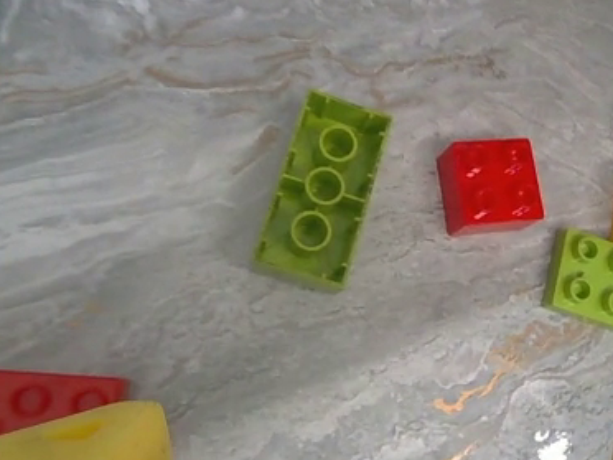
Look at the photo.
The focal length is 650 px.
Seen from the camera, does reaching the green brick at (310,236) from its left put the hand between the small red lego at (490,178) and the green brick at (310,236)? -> no
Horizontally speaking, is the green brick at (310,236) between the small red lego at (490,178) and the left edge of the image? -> yes
